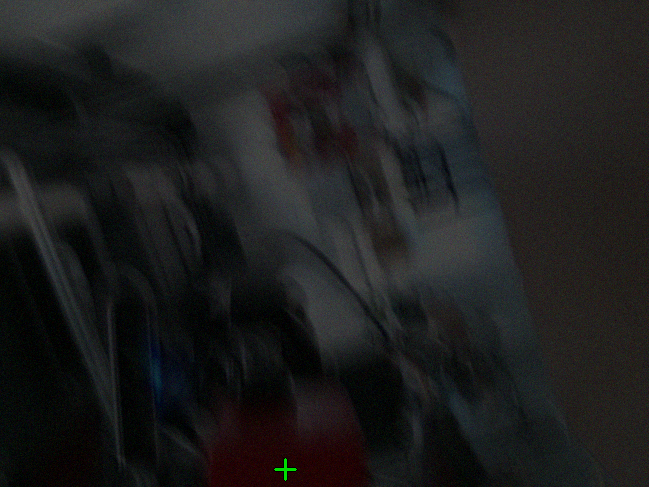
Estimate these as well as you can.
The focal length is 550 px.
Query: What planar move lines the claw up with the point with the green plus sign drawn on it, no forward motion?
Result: Right by 0.7 cm, down by 1.1 cm
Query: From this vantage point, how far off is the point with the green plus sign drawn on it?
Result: 15.5 cm
